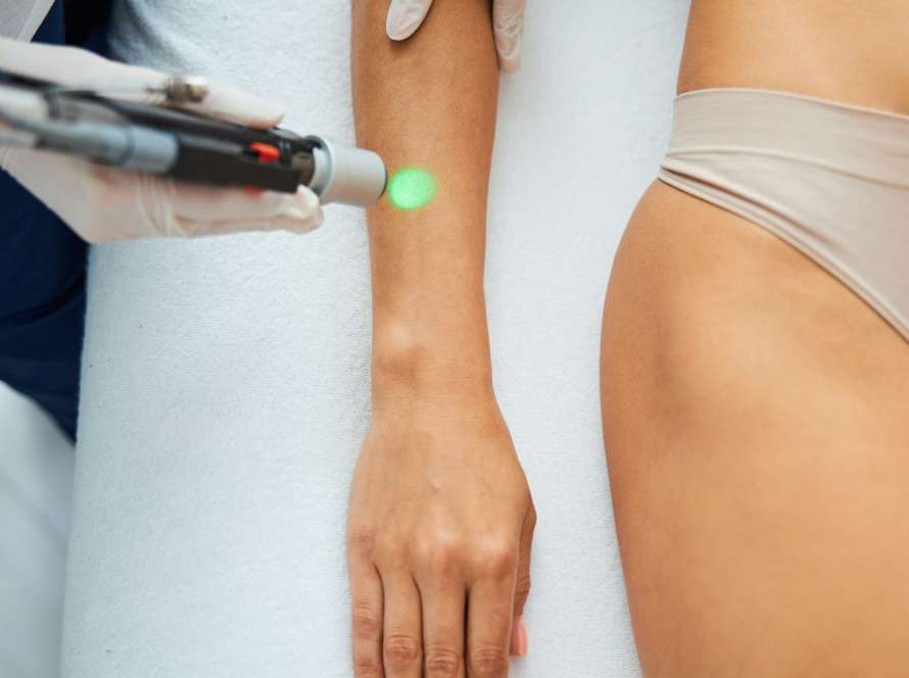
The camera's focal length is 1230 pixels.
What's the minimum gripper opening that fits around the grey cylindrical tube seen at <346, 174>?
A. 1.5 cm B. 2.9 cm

B. 2.9 cm

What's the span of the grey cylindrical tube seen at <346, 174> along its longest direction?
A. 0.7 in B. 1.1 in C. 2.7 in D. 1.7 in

D. 1.7 in

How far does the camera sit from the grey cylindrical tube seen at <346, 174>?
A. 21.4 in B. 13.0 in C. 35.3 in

A. 21.4 in

